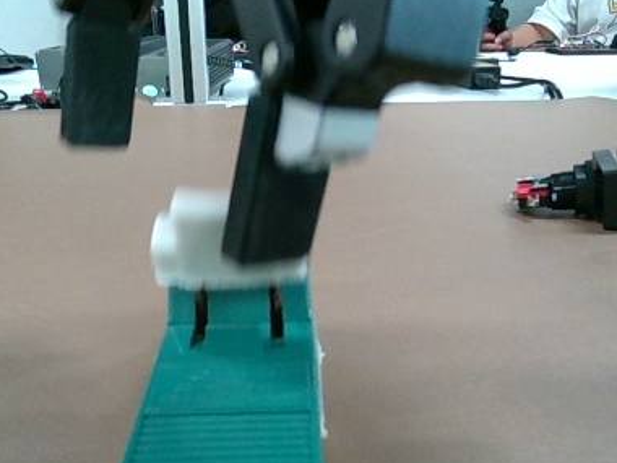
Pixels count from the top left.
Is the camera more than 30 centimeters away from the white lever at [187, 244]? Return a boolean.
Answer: false
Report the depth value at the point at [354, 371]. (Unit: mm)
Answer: 214
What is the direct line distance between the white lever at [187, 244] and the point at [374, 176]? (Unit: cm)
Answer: 29.5
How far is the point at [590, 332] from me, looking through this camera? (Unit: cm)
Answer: 24.0
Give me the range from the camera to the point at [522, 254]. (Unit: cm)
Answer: 31.4
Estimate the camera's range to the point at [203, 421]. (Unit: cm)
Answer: 13.7
